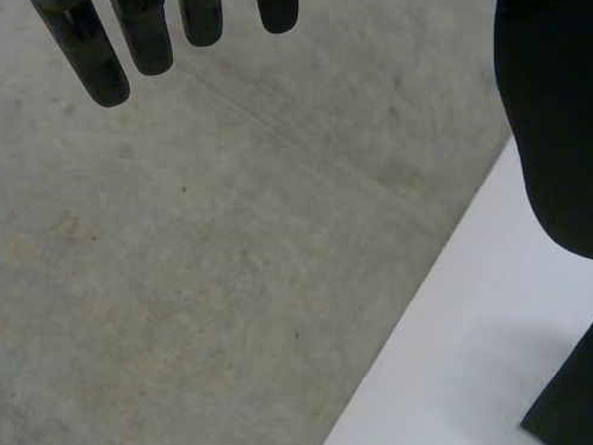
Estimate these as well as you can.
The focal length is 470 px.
the surface at [177, 291] → the surface at [13, 84] length	12.8 inches
range to the surface at [235, 39]	23.4 inches
distance from the surface at [463, 129] to the surface at [235, 39]	12.7 inches
depth of the surface at [406, 155]	24.1 inches
